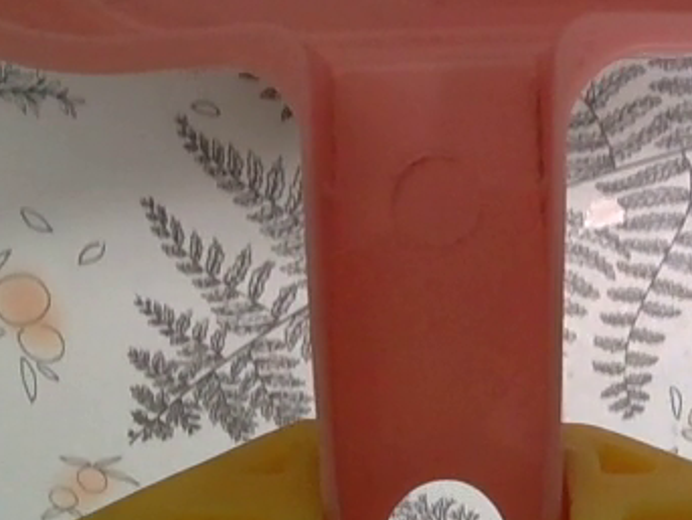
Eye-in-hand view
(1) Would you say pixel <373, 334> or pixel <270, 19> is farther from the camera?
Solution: pixel <270, 19>
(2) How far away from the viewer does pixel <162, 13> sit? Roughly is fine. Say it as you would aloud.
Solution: eleven centimetres
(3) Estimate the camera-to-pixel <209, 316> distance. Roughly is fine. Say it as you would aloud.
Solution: sixteen centimetres
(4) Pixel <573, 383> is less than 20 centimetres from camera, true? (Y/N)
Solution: Y
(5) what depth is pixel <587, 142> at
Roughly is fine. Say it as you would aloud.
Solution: thirteen centimetres
